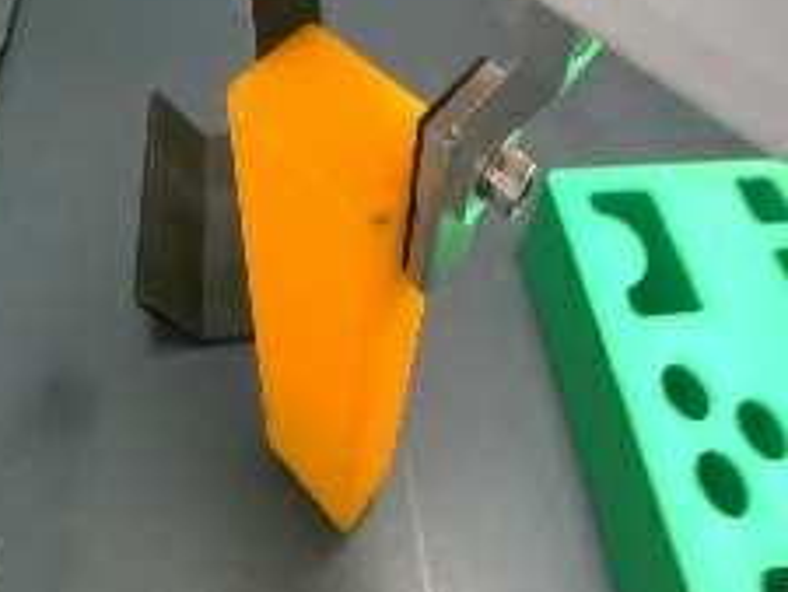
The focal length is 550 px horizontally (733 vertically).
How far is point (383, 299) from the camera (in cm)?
15.0
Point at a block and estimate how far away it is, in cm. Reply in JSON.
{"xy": [323, 138], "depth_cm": 13.6}
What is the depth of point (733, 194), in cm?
29.8
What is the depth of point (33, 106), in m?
0.38
